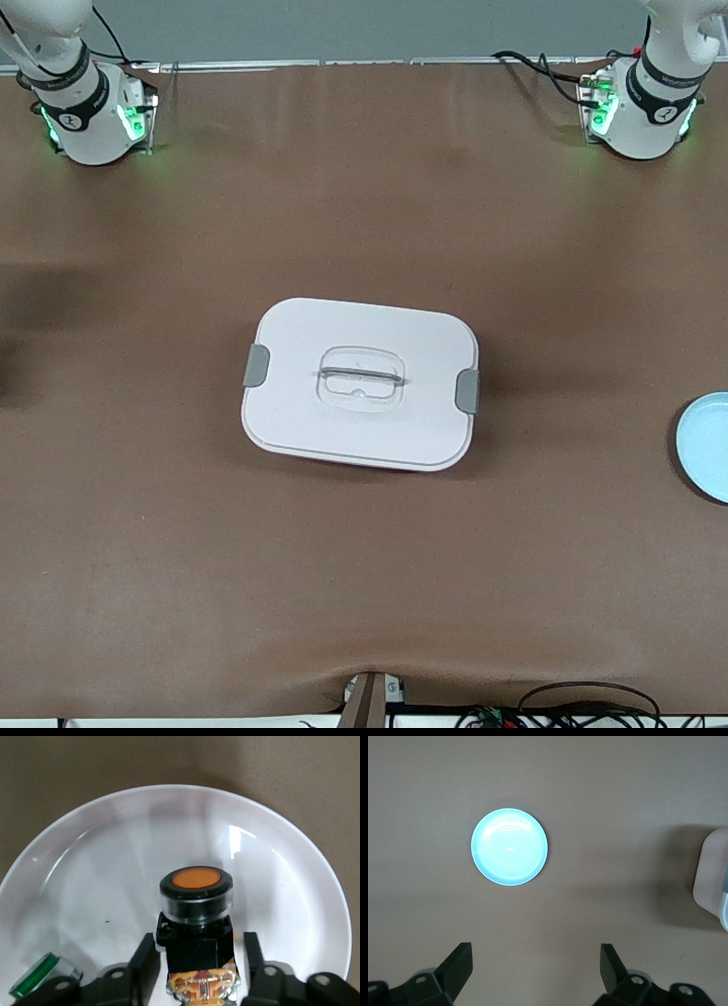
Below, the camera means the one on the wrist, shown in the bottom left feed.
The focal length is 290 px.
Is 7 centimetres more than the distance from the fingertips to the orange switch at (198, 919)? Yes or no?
Yes
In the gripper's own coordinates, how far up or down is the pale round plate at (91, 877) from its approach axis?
Up 4.3 centimetres
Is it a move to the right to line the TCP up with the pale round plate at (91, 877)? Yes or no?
No
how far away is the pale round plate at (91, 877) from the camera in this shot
Approximately 14.6 centimetres
